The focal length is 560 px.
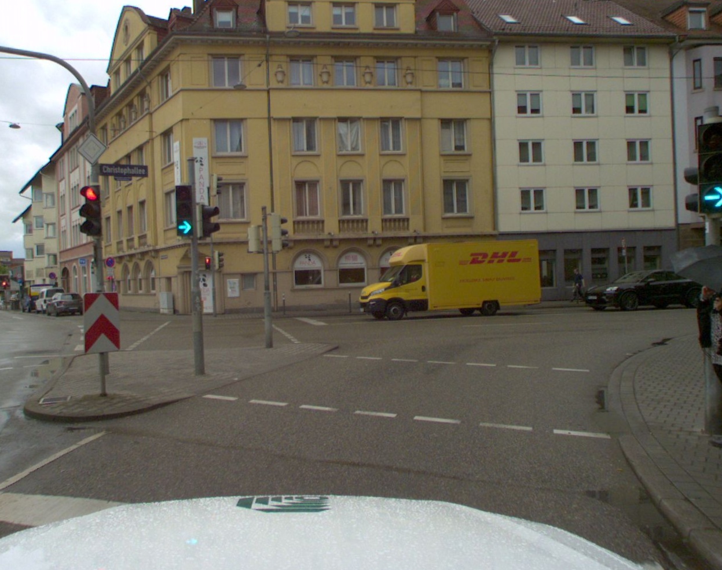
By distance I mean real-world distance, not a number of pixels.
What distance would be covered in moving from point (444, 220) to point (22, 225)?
54742mm

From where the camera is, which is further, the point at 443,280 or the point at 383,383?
the point at 443,280

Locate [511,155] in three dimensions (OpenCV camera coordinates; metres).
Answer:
(7.78, -6.87, 31.63)

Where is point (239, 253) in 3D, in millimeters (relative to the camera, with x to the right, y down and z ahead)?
(-6225, -1562, 27748)

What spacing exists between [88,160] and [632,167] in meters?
31.6

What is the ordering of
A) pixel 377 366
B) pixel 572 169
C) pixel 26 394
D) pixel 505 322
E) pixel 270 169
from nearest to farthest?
pixel 26 394 < pixel 377 366 < pixel 505 322 < pixel 270 169 < pixel 572 169

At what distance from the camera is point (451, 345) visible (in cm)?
1302

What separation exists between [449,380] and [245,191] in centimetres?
2130

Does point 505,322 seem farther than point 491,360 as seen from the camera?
Yes

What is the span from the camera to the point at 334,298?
29081 mm

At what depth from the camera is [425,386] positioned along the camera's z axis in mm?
8343

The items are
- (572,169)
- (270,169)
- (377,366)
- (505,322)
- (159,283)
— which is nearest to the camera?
(377,366)

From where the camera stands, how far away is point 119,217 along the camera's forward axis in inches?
1389

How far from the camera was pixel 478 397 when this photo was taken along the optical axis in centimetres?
757

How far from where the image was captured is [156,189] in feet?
98.3

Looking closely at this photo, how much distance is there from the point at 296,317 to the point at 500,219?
43.7 ft

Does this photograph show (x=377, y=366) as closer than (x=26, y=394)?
No

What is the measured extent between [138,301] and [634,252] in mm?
28673

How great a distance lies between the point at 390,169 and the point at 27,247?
52530 millimetres

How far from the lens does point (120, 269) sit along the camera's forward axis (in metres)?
35.8

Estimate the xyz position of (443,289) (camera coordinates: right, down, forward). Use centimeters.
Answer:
(294, 14, 2179)

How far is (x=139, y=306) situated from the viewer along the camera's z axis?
3315cm

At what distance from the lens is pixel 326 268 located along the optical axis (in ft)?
95.1
